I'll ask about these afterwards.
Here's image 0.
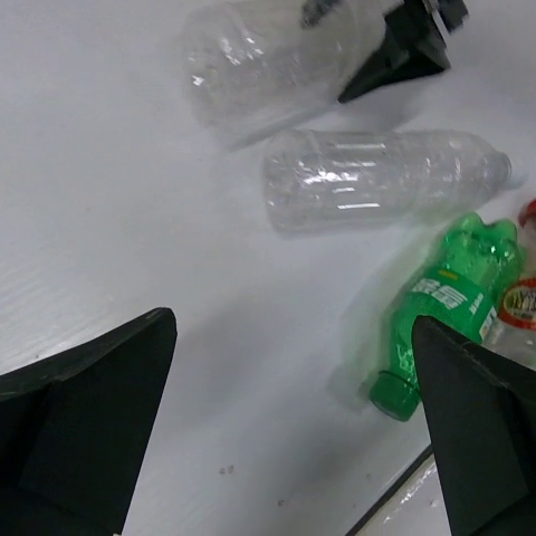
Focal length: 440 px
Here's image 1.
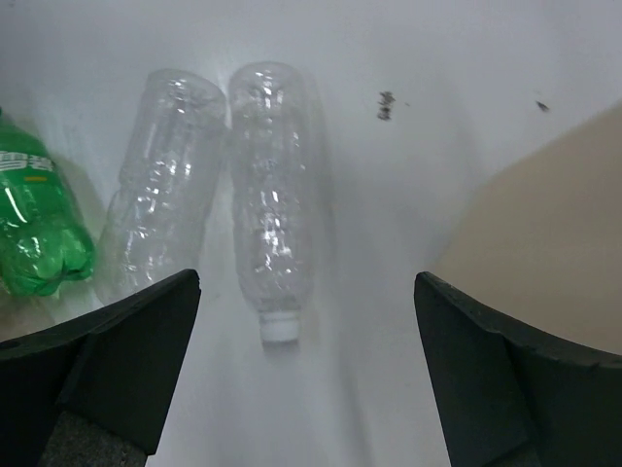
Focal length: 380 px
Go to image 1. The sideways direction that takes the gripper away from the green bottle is right.
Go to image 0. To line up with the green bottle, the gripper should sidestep right.
